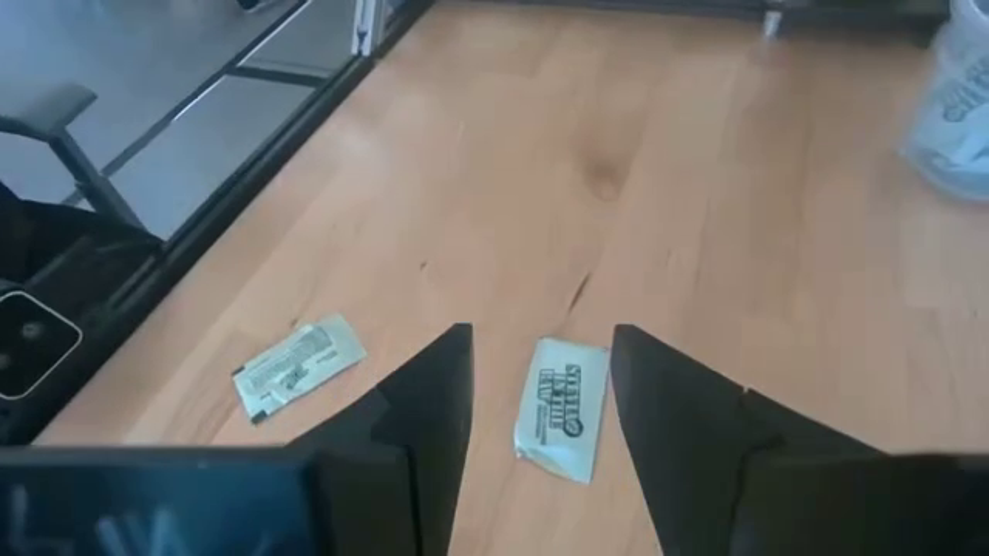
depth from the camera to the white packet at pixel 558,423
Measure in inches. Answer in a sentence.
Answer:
In camera coordinates, the white packet at pixel 558,423 has a depth of 8 in.
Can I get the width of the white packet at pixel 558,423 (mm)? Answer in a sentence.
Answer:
The width across the white packet at pixel 558,423 works out to 34 mm.
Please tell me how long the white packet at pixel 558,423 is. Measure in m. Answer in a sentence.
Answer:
End to end, the white packet at pixel 558,423 spans about 0.06 m.
